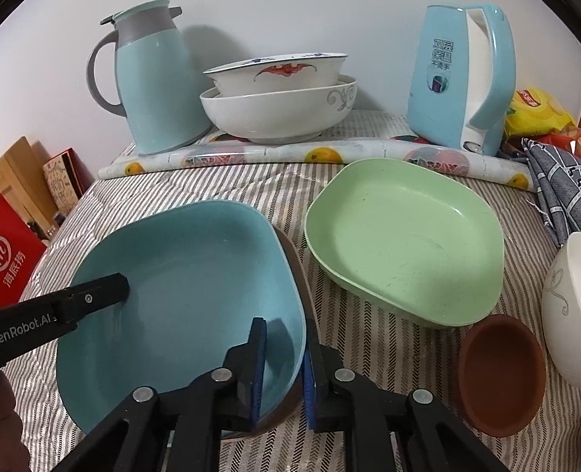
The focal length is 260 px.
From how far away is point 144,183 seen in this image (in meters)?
0.285

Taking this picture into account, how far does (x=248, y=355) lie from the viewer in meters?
0.085

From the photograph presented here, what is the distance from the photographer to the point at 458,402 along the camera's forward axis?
8.8 centimetres

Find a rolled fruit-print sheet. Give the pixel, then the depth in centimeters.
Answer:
[319,155], 24.9 centimeters

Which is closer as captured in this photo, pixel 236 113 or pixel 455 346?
pixel 455 346

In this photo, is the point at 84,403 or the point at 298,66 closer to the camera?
the point at 84,403

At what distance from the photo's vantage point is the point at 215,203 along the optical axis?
160 mm

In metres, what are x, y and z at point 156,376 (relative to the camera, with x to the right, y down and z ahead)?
(-0.082, 0.084, 0.123)

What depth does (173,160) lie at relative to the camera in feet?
0.915

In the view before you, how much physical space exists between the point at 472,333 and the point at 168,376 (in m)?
0.176

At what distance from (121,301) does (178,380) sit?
7.1 cm

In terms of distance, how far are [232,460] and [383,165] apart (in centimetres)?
24.5

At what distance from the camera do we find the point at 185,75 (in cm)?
28.4

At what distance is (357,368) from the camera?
4.97 inches

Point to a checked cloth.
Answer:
[568,186]

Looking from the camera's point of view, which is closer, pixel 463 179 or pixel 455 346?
pixel 455 346

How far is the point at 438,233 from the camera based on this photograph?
18.8 cm

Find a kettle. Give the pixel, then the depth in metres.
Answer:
[456, 82], 0.207 metres

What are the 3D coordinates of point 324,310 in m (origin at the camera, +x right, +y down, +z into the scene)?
(0.022, 0.046, 0.153)

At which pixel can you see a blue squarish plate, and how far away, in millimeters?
(186, 290), 156 millimeters

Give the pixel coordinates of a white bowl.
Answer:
[580,306]

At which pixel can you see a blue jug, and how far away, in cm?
(153,82), 25.9 cm

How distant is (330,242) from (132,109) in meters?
0.323
